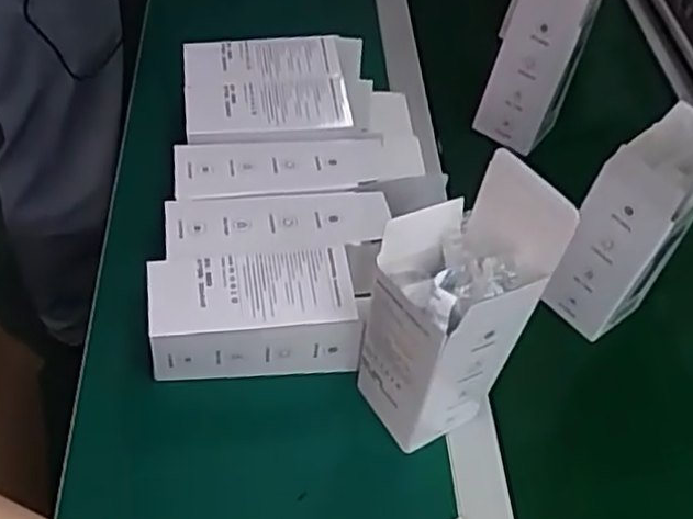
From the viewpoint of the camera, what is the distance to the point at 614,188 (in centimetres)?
60.4

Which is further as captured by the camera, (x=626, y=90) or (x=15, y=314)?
(x=15, y=314)

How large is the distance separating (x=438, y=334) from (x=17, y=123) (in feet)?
2.748

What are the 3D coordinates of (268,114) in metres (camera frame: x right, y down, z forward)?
(-0.076, -0.140, 0.743)

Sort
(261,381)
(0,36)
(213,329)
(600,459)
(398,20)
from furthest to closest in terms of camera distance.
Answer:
(398,20) → (0,36) → (600,459) → (261,381) → (213,329)

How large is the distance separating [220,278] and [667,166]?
1.124 ft

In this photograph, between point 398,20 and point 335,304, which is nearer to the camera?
point 335,304

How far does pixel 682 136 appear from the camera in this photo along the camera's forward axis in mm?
607

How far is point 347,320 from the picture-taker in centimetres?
60.1

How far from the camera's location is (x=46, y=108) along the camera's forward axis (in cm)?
104.2

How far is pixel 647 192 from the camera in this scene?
1.913 ft

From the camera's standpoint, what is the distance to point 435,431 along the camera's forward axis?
1.995 ft

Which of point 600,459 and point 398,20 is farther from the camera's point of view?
point 398,20

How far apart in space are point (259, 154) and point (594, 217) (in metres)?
0.294

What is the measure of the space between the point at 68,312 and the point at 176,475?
850 mm

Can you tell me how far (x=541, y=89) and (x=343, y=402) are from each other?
38.9cm

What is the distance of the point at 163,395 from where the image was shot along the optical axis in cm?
63.0

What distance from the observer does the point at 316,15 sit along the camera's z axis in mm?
1165

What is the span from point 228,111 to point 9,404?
1.948ft

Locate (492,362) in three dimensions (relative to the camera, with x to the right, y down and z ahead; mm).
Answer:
(102, 72, 544)

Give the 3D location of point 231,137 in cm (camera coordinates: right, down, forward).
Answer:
(-10.8, -11.4, 71.6)

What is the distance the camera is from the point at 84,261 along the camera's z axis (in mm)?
1251

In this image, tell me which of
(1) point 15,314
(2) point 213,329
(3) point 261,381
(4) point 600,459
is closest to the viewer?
(2) point 213,329
